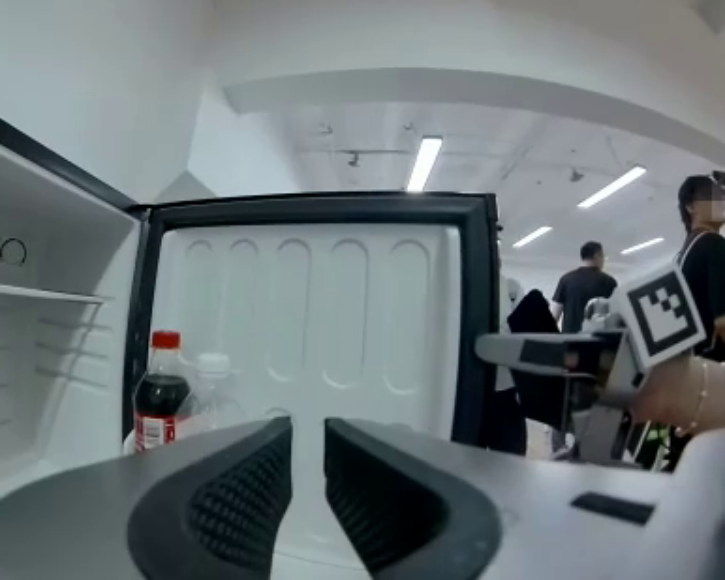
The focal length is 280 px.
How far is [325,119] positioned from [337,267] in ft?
9.580

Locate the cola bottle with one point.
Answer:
[160, 395]

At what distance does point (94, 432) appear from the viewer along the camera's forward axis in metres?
0.263

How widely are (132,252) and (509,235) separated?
5.900 m

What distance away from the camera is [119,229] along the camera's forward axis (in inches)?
11.47

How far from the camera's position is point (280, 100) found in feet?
3.919

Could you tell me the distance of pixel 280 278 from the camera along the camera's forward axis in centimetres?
26.1

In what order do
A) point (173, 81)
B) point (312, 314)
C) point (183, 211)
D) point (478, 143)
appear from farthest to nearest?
1. point (478, 143)
2. point (173, 81)
3. point (183, 211)
4. point (312, 314)

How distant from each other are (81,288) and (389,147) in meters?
3.363

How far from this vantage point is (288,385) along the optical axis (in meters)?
0.248

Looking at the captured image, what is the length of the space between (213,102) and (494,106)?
134.4 cm

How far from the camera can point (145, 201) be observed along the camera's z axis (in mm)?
848

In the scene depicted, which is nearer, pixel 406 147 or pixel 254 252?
pixel 254 252

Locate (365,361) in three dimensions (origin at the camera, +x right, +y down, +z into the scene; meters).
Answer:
(0.003, 0.064, 0.252)

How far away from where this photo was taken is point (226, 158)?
116.7 cm

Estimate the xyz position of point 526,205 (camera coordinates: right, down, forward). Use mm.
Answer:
(2696, -1327, 4316)

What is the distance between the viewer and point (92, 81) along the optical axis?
0.528 meters

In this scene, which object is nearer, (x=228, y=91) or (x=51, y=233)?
(x=51, y=233)
